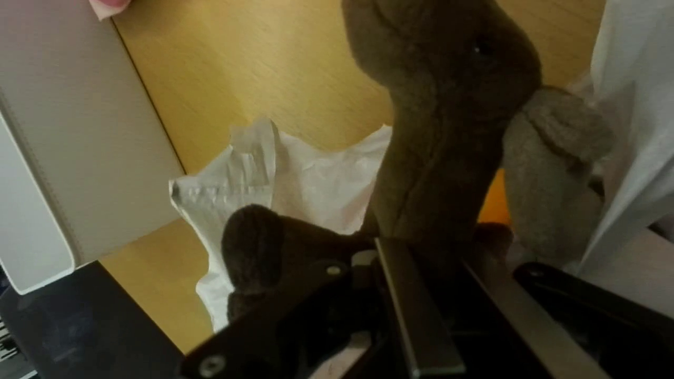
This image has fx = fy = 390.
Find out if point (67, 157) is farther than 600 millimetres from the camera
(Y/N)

N

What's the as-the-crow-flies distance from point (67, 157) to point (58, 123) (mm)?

Somewhere around 37 millimetres.

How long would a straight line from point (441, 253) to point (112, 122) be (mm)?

I'd say 454 millimetres.

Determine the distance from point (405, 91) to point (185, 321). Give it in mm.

roughly 673 millimetres

